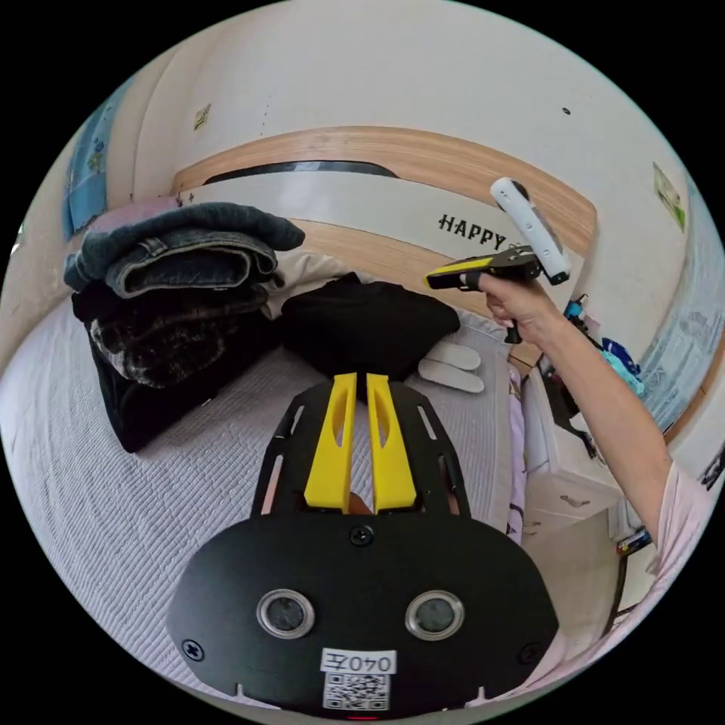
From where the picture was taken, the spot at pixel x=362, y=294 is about 53.4 cm away.
